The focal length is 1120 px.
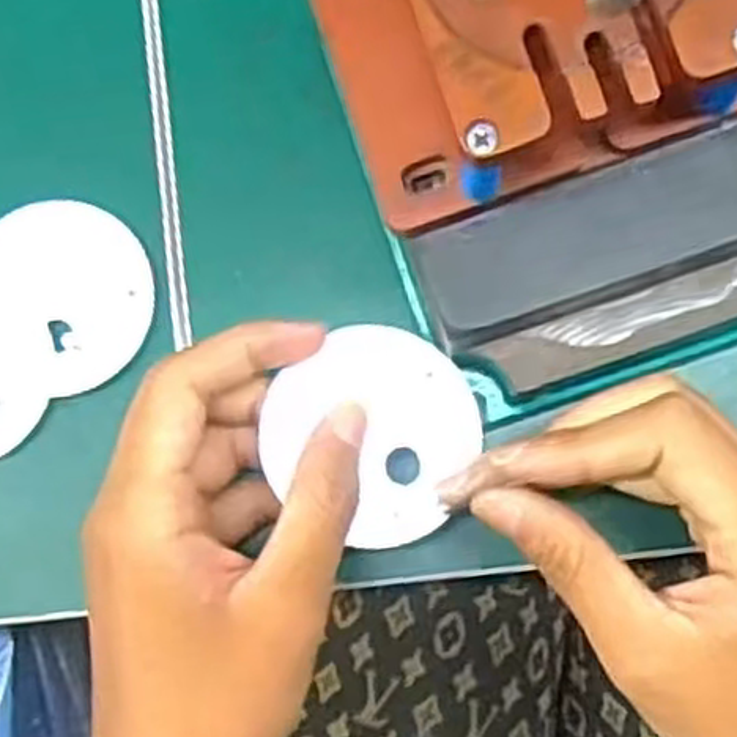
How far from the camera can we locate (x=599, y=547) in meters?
0.291

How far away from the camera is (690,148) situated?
11.62 inches

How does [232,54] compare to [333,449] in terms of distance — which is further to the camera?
[232,54]

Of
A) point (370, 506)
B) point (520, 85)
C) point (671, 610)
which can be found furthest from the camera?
point (370, 506)

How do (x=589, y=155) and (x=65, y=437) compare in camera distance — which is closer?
(x=589, y=155)

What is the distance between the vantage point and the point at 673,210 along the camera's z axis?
298 millimetres

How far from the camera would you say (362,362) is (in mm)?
321

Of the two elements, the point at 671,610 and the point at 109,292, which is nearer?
the point at 671,610

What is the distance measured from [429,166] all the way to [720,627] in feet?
0.448

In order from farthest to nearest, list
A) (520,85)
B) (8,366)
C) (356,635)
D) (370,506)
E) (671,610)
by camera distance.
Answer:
(356,635)
(8,366)
(370,506)
(671,610)
(520,85)

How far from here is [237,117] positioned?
37.2cm

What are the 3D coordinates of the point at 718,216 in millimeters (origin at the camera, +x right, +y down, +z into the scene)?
(91, -39, 298)

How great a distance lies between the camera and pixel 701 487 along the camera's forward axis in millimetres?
269

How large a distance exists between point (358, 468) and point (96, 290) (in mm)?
109

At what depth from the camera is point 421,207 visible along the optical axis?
291mm

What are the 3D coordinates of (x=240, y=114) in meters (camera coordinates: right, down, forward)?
(-0.042, -0.083, 0.373)

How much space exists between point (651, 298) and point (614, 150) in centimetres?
5.1

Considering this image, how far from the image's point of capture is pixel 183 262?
36.4 centimetres

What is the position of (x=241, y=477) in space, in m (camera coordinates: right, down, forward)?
(-0.038, 0.033, 0.334)

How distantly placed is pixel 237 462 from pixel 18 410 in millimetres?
80

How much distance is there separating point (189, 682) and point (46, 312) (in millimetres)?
140

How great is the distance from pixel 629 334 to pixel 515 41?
0.318ft

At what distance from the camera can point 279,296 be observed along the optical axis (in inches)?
14.48
